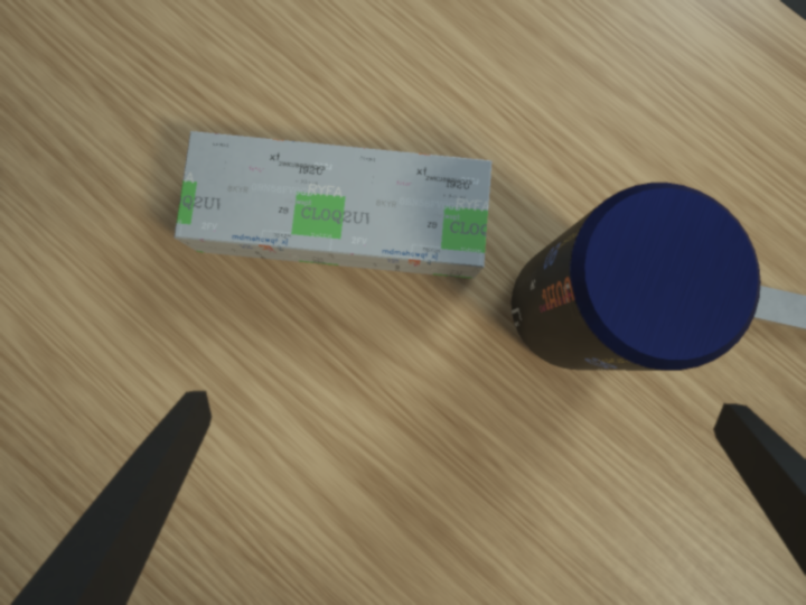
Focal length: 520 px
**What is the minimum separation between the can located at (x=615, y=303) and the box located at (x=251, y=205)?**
23 mm

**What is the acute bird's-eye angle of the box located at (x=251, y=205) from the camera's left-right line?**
5°

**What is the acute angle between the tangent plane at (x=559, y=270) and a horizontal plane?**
90°

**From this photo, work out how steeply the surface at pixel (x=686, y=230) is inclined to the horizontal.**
0°

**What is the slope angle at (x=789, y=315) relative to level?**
0°

